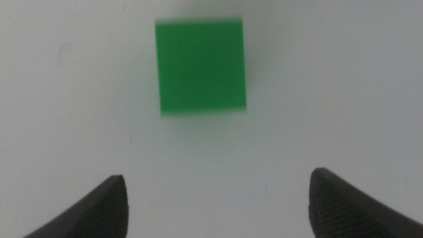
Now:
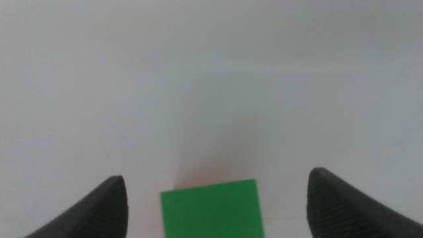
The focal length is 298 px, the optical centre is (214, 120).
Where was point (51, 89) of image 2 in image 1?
[177, 215]
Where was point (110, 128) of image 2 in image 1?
out of view
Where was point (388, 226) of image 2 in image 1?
on the gripper
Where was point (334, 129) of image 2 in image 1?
out of view
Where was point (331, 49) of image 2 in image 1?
out of view
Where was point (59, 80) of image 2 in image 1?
[185, 205]
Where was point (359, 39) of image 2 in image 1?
out of view
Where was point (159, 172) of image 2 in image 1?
out of view
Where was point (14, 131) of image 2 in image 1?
out of view
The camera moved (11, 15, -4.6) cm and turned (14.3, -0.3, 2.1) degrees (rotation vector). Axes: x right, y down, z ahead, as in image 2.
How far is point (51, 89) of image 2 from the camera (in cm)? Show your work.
Match in image 1: (177, 215)
Lens distortion: small
Without the rotation = (177, 215) rotated by (-14.3, 0.3, -2.1) degrees = (180, 307)
Disparity in y = 307 - 89 = 218 px
Pixels from centre = 307 - 120 = 187 px
Depth = (focal length × move down - pixels from centre × move ahead) / disparity = (298 × 15 - 187 × (-4.6)) / 218 = (4470 - (-860.2)) / 218 = 5330.2 / 218 = 24.5 cm
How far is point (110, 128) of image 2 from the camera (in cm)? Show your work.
Match in image 1: out of view, so can't triangulate
Depth ≈ 24.2 cm
